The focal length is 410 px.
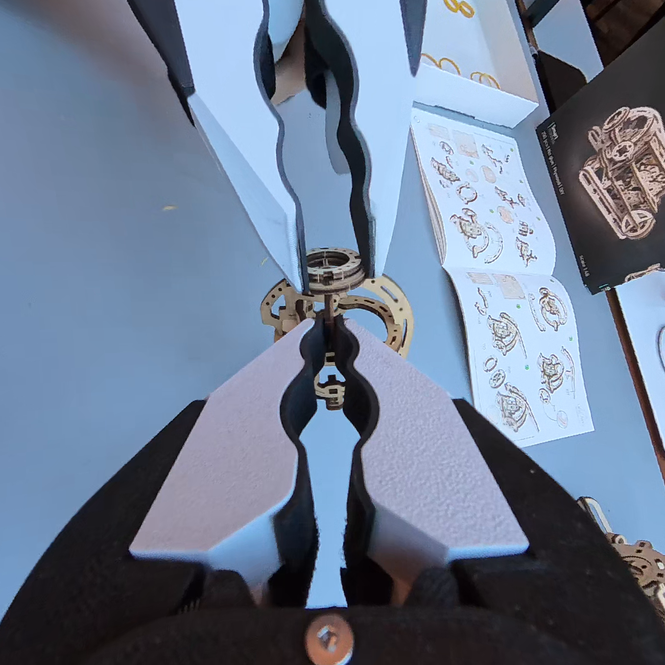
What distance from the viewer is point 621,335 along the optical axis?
433 mm

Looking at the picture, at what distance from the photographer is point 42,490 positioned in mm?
177

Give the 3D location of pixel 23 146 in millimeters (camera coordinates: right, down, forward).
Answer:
(-158, -94, 220)

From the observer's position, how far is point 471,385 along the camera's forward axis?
1.010ft

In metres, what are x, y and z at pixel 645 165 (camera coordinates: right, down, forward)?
(0.279, -0.146, 0.372)

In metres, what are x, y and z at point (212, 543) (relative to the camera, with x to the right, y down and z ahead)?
(-0.019, 0.034, 0.063)

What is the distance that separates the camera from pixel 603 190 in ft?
1.328

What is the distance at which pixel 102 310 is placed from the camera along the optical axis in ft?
0.694

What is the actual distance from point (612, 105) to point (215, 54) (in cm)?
42.4

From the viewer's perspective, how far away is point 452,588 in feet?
0.185

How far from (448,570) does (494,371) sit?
283 mm

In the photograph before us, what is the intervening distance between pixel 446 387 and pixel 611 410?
0.667 ft

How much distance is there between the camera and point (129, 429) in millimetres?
200

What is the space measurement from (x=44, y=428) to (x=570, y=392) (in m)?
0.384

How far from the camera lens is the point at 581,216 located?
425 mm

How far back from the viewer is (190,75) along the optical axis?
12.2 centimetres
